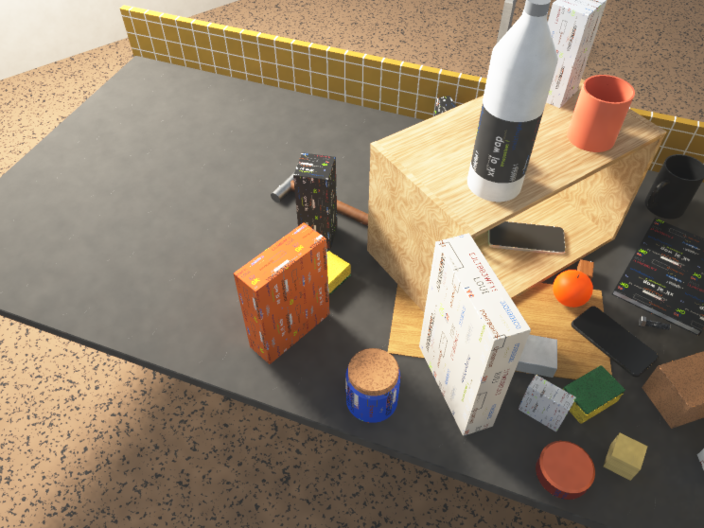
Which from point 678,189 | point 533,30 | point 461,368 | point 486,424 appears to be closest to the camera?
point 533,30

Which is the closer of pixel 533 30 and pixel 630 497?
pixel 533 30

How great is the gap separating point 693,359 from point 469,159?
1.663 feet

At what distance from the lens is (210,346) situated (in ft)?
3.754

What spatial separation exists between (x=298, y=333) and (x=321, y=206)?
0.256 meters

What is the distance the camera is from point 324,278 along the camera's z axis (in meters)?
1.098

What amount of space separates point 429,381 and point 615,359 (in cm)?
34.3

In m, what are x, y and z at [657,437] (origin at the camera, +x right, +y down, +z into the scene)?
(0.511, 0.291, 1.031)

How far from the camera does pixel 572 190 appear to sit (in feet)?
4.424

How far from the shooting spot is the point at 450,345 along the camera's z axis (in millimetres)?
974

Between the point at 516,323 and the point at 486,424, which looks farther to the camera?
the point at 486,424

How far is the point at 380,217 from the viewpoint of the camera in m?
1.174

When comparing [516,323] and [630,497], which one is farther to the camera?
[630,497]

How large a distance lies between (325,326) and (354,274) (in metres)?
0.141

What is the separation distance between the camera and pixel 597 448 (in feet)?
3.338

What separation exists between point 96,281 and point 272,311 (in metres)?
0.446

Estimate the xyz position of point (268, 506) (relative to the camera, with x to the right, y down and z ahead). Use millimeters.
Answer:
(-216, 627, 1580)

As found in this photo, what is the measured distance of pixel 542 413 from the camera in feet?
3.369

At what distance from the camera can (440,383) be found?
1.074m

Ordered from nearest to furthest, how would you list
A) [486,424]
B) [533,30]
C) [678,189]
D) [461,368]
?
[533,30], [461,368], [486,424], [678,189]

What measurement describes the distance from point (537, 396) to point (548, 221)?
471 millimetres

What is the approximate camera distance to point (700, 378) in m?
1.018

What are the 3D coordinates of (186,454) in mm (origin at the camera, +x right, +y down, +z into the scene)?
(-451, 521, 1669)
